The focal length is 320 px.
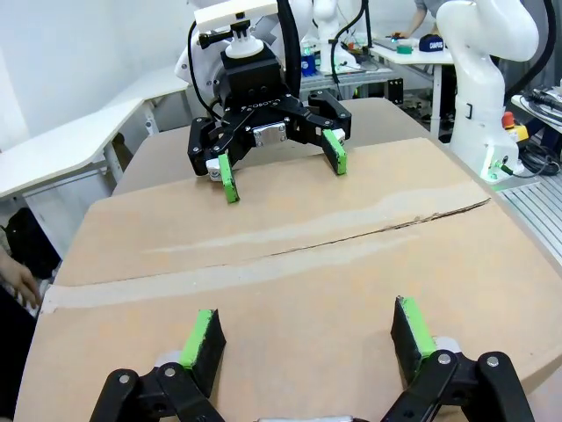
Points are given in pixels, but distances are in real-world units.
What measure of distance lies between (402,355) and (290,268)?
0.09 meters

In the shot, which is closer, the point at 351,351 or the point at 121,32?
the point at 351,351

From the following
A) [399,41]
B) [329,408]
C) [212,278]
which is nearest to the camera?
[329,408]

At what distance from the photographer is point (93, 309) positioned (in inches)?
6.91

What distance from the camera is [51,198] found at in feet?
4.37

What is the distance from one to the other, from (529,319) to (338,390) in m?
0.11

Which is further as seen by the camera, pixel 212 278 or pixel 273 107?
pixel 273 107

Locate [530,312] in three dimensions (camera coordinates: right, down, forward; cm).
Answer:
(13.4, 5.2, 12.7)

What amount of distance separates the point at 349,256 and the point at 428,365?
103 mm

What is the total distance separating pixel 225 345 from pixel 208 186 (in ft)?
0.52

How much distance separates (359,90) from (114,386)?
1.98 m

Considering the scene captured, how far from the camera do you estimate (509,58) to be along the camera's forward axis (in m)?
0.43

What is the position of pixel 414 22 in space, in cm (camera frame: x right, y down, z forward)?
(109.2, -157.4, 209.9)

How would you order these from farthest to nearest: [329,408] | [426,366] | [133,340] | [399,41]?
[399,41]
[133,340]
[329,408]
[426,366]

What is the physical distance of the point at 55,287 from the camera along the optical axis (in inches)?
7.64

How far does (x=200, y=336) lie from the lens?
117 mm

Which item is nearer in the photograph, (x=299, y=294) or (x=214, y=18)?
(x=299, y=294)

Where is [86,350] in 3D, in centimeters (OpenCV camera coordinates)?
(-11.3, 7.8, 15.0)

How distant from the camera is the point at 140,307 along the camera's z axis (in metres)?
0.17

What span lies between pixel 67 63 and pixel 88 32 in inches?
17.29

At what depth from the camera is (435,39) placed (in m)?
1.64

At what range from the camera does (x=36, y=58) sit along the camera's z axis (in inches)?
51.32

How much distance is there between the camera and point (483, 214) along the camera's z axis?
19.3cm
